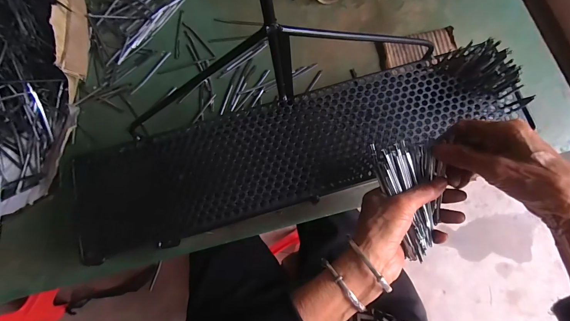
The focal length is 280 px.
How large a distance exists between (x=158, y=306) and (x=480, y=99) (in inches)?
43.32

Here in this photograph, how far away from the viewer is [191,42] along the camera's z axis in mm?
515

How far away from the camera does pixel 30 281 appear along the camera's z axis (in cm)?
46.1

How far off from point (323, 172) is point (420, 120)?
0.492 ft

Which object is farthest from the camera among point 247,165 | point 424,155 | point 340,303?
point 247,165

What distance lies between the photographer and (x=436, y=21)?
1.590 feet

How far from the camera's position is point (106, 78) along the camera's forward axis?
1.655ft

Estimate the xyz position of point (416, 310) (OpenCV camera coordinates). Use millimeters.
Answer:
(200, 226, 421)

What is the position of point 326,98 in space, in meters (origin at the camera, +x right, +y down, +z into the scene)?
(0.058, -0.086, 0.382)

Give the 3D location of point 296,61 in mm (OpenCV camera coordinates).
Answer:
(21, -173, 482)

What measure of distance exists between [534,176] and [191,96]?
1.532 feet

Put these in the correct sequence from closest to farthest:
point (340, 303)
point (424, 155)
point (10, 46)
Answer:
1. point (340, 303)
2. point (424, 155)
3. point (10, 46)

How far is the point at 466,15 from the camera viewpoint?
484 mm

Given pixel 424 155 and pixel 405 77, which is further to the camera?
pixel 405 77

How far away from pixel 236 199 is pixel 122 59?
354mm

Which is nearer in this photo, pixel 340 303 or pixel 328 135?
pixel 340 303

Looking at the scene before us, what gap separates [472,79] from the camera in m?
0.370

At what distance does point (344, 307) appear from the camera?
10.37 inches

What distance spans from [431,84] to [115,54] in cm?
52.8

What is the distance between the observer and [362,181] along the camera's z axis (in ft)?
1.245

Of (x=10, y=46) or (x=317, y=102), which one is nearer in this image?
(x=317, y=102)

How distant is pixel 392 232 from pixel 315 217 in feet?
0.595

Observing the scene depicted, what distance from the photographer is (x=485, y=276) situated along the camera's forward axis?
3.120 feet
